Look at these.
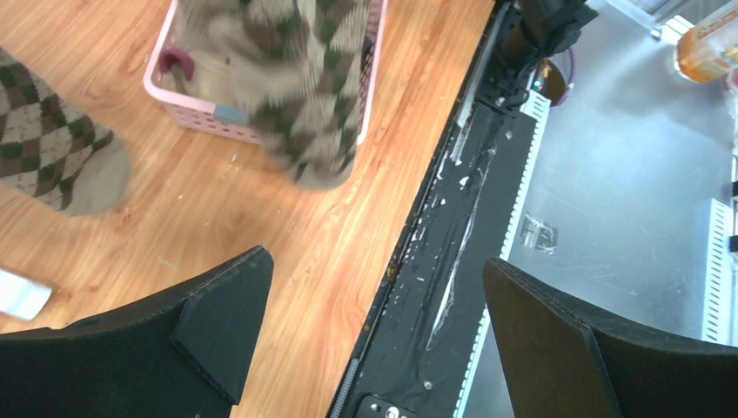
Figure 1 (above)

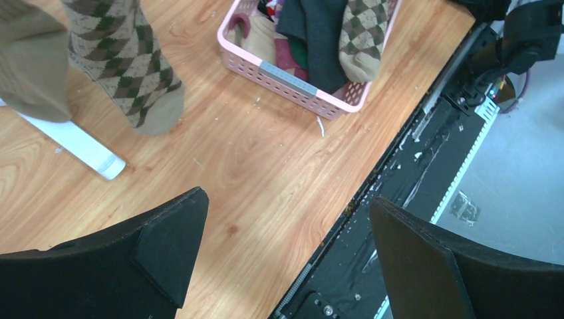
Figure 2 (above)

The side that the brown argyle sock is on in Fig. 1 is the left.
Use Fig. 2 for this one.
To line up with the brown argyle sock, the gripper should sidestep left.
